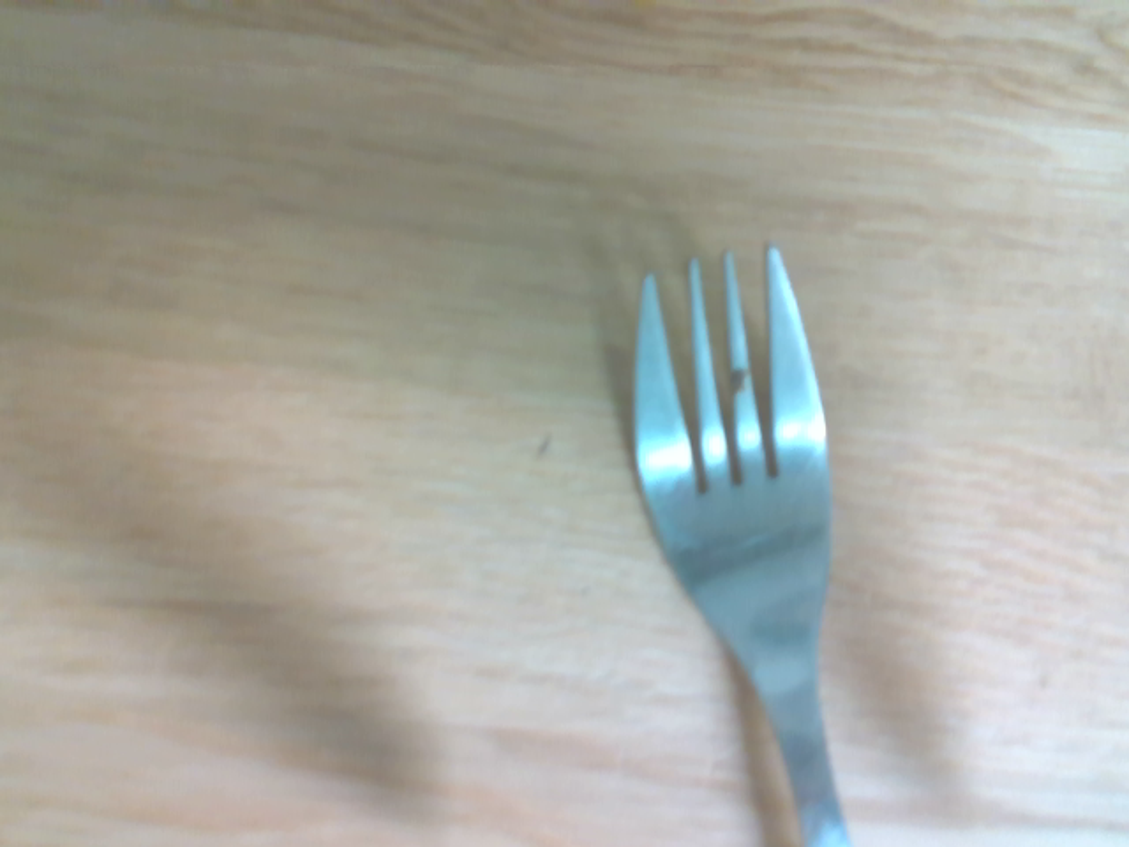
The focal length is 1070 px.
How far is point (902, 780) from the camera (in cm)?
16.3
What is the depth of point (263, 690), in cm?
16.0
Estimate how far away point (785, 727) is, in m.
0.161
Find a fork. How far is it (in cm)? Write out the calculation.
Location: (747, 533)
Edge pixels: (668, 560), (830, 545)
Span in pixels = √((830 − 668)² + (560 − 545)²) = 163 px
Actual span ≈ 2.4 cm
Distance from the camera = focal length × actual span / span in pixels = 1070 × 2.4 / 163 = 15.8 cm
